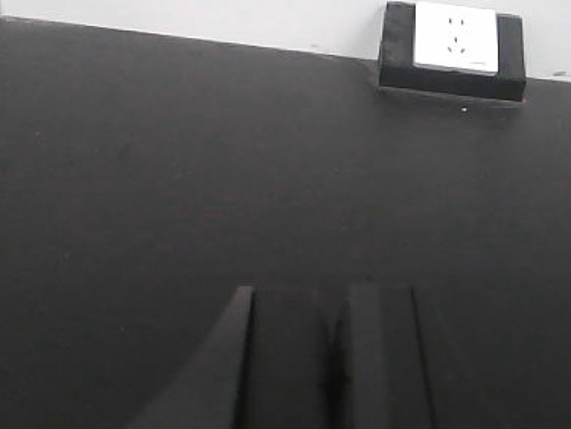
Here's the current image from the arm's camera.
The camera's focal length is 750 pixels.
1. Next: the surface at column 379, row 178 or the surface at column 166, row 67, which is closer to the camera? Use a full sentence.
In the depth comparison of the surface at column 379, row 178 and the surface at column 166, row 67, the closer one is the surface at column 379, row 178.
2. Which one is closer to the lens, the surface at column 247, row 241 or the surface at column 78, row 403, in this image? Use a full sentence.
The nearer to the camera, of the surface at column 247, row 241 and the surface at column 78, row 403, is the surface at column 78, row 403.
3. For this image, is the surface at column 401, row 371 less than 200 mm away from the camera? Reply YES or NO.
YES
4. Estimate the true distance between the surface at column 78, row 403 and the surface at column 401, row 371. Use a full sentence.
In the real scene, the surface at column 78, row 403 and the surface at column 401, row 371 are separated by 279 mm, point to point.
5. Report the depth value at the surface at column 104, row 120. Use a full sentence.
The depth at the surface at column 104, row 120 is 616 mm.
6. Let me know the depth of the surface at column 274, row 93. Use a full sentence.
The camera is separated from the surface at column 274, row 93 by 704 mm.
